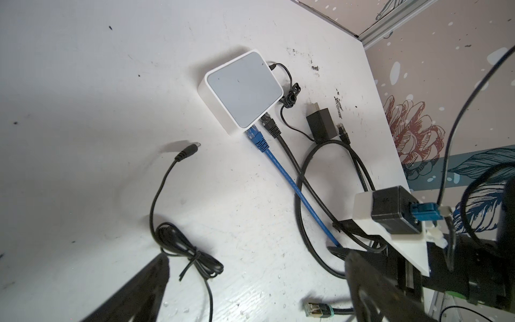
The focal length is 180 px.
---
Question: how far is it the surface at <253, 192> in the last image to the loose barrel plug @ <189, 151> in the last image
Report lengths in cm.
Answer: Just about 8.7 cm.

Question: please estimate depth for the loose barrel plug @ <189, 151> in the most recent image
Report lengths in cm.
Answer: Close to 16.9 cm.

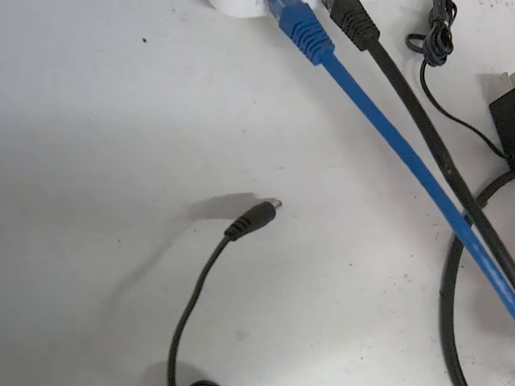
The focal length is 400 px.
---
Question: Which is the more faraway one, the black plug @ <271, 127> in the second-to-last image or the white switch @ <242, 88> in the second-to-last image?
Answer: The black plug lies farther out.

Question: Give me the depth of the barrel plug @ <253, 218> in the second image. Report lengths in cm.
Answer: 16.6 cm or so.

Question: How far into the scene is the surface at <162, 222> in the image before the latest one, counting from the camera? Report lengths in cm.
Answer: The surface at <162, 222> in the image before the latest one sits about 15.4 cm away.

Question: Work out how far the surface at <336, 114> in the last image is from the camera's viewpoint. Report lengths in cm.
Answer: About 21.1 cm.

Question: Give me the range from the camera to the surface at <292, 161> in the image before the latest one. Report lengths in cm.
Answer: It's roughly 25.9 cm from the lens.

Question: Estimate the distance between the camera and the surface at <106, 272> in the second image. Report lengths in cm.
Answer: Around 15.6 cm.

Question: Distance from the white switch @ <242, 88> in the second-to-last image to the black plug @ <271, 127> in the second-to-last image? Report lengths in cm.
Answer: Around 6.2 cm, point to point.

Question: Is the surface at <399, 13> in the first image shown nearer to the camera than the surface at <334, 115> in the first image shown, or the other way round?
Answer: I'd say the surface at <334, 115> in the first image shown.

